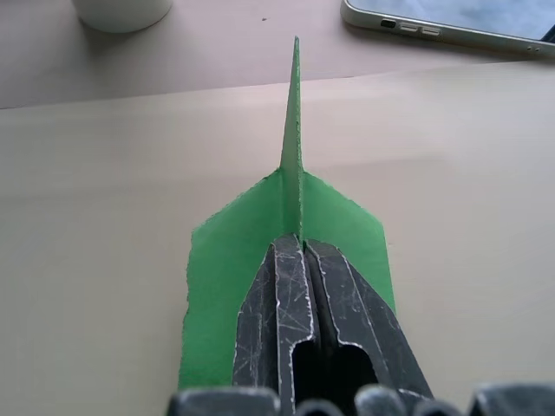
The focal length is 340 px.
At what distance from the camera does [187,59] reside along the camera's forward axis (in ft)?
0.664

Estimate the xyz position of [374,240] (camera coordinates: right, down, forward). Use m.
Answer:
(0.042, 0.015, 0.147)

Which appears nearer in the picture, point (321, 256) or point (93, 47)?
point (321, 256)

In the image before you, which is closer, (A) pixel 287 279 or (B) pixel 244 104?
(A) pixel 287 279

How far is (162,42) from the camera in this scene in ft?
0.681

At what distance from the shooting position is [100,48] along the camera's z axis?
0.202 meters

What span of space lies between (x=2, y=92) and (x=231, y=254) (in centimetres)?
16.8

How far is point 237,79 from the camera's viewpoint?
0.646 feet

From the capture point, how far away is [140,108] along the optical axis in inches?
7.19

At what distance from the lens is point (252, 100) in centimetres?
19.0

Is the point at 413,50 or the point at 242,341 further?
the point at 413,50

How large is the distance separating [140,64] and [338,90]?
117 millimetres

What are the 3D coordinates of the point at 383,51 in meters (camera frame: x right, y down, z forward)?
(0.068, -0.098, 0.215)

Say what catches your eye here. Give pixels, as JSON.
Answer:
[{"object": "paper airplane", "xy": [293, 165]}]

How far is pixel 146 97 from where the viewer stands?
186 mm

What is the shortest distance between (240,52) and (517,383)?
0.216 metres

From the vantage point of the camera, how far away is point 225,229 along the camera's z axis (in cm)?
12.5
